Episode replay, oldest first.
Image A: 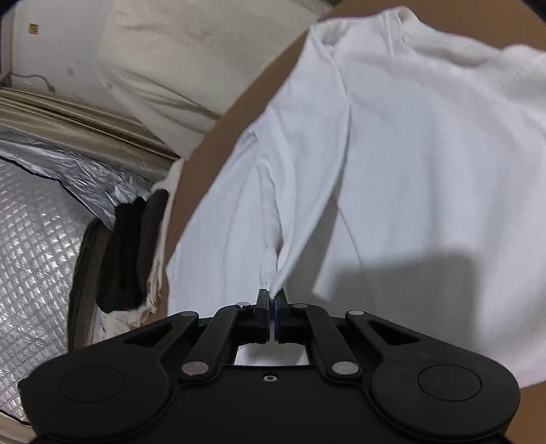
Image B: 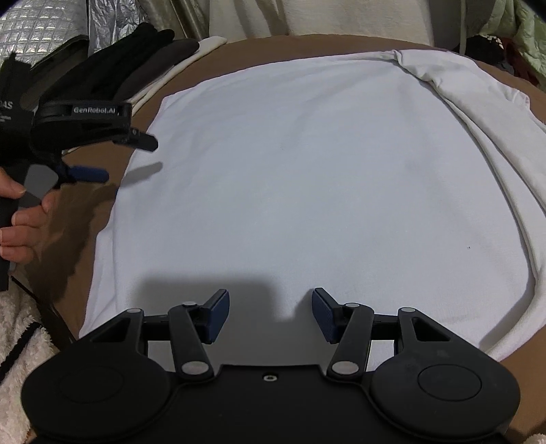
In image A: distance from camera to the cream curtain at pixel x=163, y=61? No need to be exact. 59 cm
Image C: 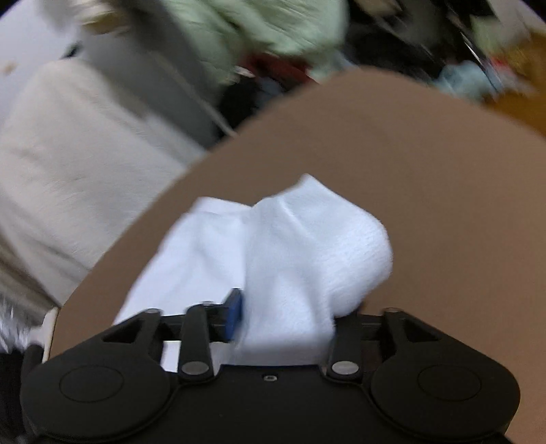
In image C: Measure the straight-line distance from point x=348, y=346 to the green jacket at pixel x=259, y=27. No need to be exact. 85 cm
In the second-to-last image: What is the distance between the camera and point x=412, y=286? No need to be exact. 15 cm
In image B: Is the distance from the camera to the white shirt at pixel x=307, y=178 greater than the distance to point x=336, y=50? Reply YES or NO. NO
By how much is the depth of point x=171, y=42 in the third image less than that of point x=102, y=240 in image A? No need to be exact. 70 cm
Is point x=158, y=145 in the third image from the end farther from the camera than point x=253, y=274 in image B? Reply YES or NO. YES
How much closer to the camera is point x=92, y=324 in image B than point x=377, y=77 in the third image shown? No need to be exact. 14 cm
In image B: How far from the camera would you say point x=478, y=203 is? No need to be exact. 16 cm
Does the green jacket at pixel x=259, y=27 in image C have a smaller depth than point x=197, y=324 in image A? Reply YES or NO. NO
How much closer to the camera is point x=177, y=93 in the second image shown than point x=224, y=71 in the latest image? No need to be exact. 27 cm
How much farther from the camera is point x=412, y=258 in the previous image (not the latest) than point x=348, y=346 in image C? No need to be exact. 9 cm
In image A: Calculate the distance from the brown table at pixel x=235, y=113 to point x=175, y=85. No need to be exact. 31 cm
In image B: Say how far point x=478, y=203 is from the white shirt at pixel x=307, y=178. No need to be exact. 15 cm
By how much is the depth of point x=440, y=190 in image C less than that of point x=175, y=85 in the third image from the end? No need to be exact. 48 cm
